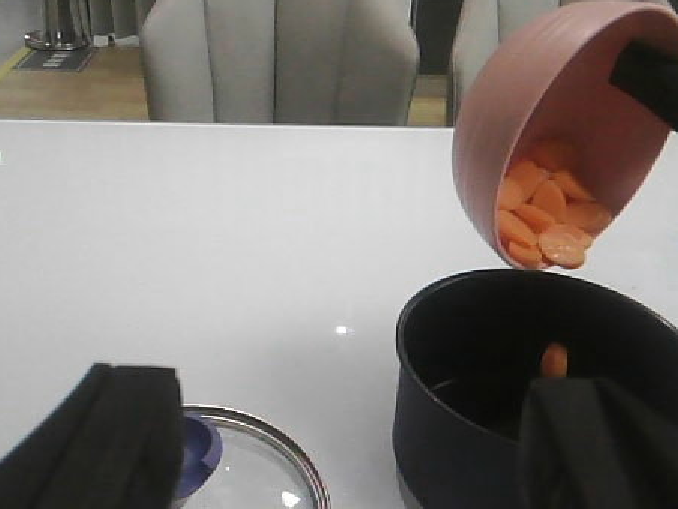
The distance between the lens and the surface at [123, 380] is 4 inches.
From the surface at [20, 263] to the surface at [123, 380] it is 22 inches.
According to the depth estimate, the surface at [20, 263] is 24 inches from the camera.
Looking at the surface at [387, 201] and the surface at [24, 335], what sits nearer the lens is the surface at [24, 335].
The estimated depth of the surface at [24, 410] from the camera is 18 inches.
